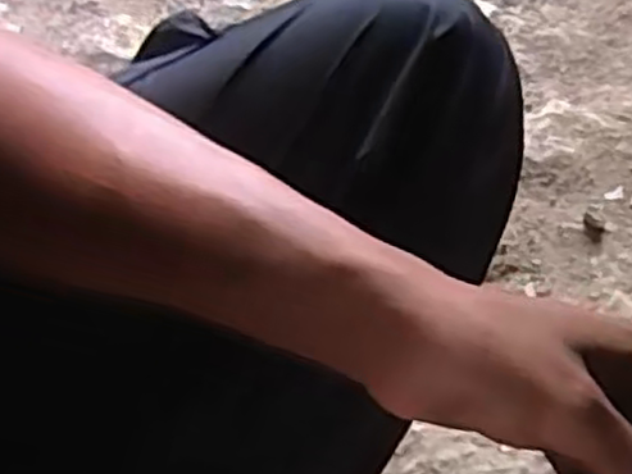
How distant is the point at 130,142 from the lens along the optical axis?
374mm

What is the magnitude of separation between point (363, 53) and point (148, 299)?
138mm

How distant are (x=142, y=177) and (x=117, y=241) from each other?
2.9 centimetres

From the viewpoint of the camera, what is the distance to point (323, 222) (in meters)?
0.357

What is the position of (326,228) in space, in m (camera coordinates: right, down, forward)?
(0.005, -0.003, 0.354)

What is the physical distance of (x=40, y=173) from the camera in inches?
14.63

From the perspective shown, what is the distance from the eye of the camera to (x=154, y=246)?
0.368 m

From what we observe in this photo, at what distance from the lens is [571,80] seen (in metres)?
0.797

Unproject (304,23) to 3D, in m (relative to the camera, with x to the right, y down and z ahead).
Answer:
(-0.005, -0.100, 0.428)

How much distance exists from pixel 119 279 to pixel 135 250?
22mm

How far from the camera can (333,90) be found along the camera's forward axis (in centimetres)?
40.4

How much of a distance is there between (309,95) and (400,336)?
0.128m

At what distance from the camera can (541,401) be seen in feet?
1.007

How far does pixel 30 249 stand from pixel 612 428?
24.1 cm

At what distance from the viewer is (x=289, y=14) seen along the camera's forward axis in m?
0.435

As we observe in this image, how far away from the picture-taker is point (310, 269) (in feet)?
1.121

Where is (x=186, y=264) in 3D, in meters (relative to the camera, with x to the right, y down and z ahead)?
(-0.048, 0.010, 0.364)
